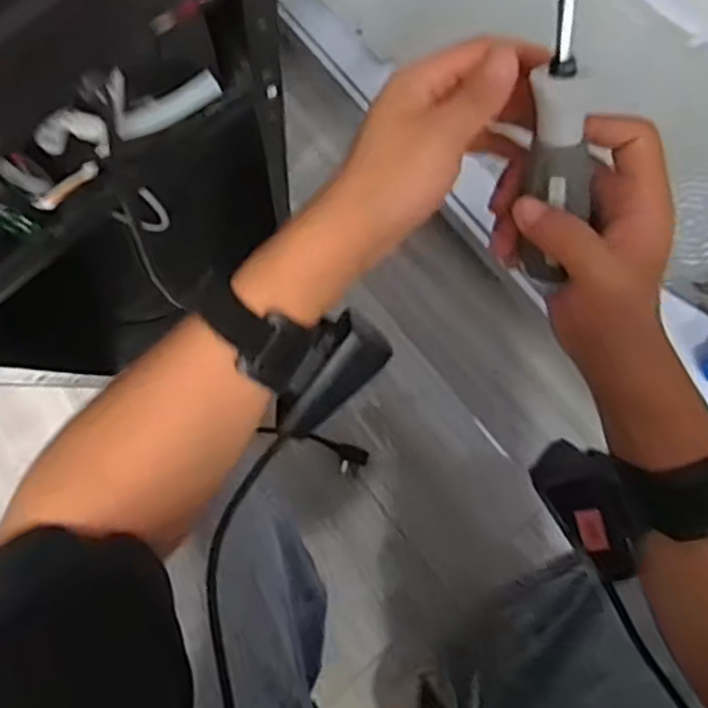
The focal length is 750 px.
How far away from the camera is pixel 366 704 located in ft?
3.297

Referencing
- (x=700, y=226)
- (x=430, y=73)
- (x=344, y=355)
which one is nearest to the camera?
(x=430, y=73)

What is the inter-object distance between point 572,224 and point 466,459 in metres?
0.716

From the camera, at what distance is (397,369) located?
105.0 cm

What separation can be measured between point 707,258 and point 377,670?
1.982ft

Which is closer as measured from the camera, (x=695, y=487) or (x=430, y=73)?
(x=430, y=73)

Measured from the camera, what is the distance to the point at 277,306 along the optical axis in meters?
0.354

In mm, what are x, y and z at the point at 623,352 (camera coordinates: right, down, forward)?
(122, -6, 374)

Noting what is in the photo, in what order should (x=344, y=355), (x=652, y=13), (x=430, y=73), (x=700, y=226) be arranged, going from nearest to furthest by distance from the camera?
(x=430, y=73) < (x=344, y=355) < (x=700, y=226) < (x=652, y=13)

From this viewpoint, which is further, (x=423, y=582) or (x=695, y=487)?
(x=423, y=582)

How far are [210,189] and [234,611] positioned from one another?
1.819ft

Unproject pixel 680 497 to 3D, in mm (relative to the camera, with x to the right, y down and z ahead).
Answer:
(156, 63, 414)

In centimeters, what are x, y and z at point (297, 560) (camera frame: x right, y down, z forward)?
(-5.3, 16.4, 67.6)

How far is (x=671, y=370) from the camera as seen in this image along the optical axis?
0.395 meters

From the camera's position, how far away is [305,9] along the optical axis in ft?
2.897

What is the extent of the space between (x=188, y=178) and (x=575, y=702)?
666 millimetres

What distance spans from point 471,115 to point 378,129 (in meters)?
0.041

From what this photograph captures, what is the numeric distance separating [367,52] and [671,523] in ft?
2.203

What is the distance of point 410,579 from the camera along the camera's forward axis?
39.44 inches

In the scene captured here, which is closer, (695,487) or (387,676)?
(695,487)

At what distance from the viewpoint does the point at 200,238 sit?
3.232 ft

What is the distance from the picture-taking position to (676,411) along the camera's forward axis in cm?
39.6

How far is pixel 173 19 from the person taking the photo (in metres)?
0.320
